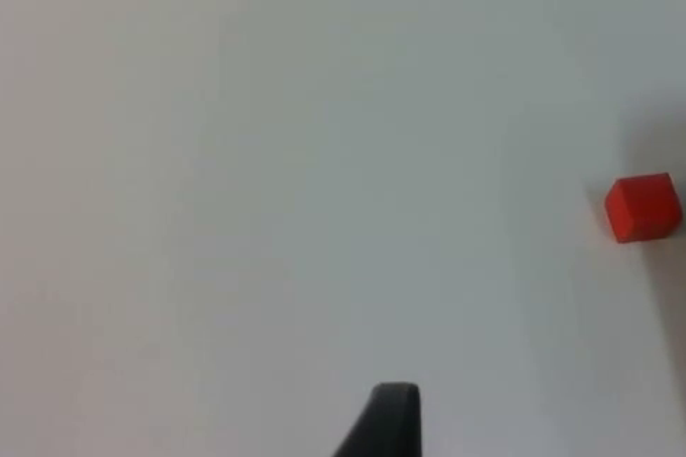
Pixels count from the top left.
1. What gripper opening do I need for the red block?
approximately 39 millimetres
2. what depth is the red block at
approximately 453 millimetres
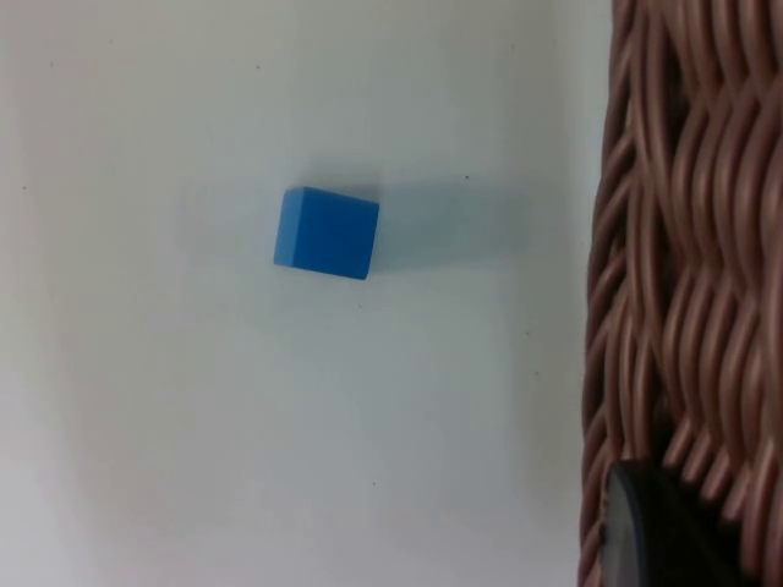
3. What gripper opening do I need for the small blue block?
approximately 36 millimetres
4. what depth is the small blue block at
approximately 267 millimetres
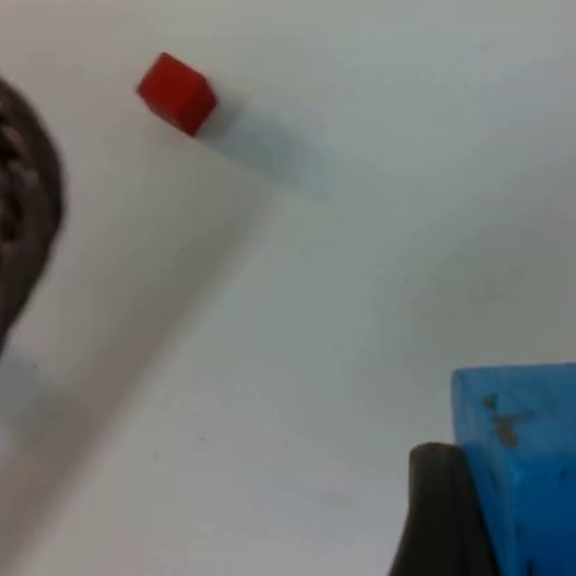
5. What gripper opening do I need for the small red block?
approximately 38 millimetres
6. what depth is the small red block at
approximately 416 millimetres
